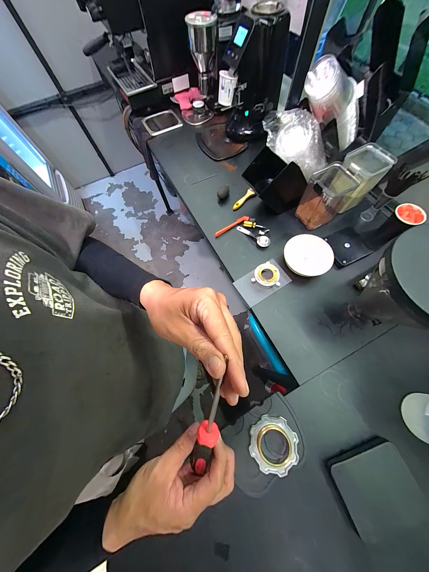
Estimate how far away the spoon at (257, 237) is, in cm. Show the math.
Opposite edges: (238, 226), (266, 247)
Actual size across the line of sight ≈ 12.9 cm
Size in pixels = √((266 − 238)² + (247 − 226)²) = 35 px
Focal length ≈ 180 px
Distance = focal length × actual size / size in pixels = 180 × 12.9 / 35 = 66.3 cm
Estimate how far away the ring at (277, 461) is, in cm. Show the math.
Opposite edges: (279, 416), (279, 477)
Actual size across the line of sight ≈ 14.4 cm
Size in pixels = 477 − 416 = 61 px
Distance = focal length × actual size / size in pixels = 180 × 14.4 / 61 = 42.5 cm
